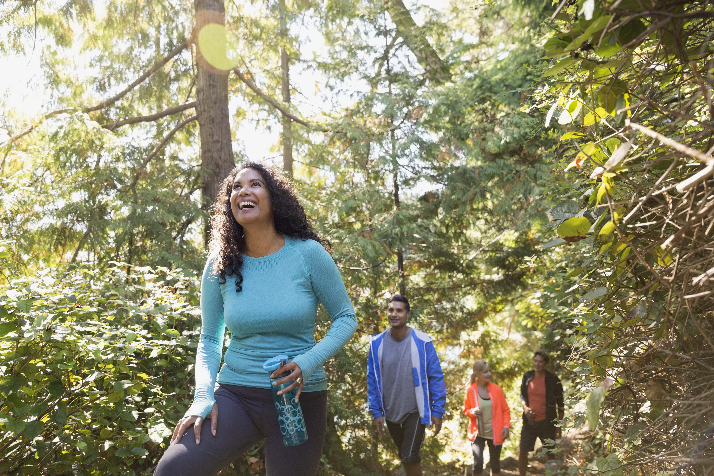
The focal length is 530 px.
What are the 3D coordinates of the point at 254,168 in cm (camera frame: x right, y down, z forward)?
(-50, -34, 259)

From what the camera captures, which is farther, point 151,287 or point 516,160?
point 516,160

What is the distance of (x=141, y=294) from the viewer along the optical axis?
444 cm

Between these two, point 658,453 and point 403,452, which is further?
point 403,452

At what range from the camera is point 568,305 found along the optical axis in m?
5.40

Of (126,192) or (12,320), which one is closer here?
(12,320)

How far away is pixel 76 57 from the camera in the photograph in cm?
888

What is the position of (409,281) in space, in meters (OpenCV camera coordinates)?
(1.06, 0.88, 10.54)

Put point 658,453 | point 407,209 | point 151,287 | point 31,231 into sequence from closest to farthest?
1. point 658,453
2. point 151,287
3. point 31,231
4. point 407,209

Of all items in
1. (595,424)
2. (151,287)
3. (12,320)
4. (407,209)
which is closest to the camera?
(595,424)

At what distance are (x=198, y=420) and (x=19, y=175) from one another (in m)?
5.59

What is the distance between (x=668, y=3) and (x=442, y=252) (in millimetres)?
9051

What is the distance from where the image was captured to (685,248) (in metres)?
1.17

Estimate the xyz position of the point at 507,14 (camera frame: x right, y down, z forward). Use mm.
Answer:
(2343, -3486, 8242)

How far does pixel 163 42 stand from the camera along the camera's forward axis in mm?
8727

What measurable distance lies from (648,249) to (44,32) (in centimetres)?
934

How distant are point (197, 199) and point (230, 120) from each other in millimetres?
2318

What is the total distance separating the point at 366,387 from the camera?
9.01 m

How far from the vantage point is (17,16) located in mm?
7727

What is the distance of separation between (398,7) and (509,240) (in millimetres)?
4655

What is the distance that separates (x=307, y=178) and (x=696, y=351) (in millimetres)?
12730

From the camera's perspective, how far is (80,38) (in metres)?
8.58

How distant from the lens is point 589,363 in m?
1.81
